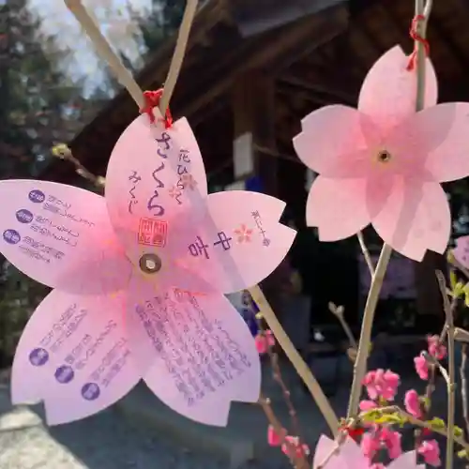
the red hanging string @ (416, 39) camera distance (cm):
69.2
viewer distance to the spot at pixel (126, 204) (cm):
69.8
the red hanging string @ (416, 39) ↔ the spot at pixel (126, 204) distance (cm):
24.1
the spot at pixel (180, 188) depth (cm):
69.5
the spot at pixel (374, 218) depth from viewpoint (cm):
71.8
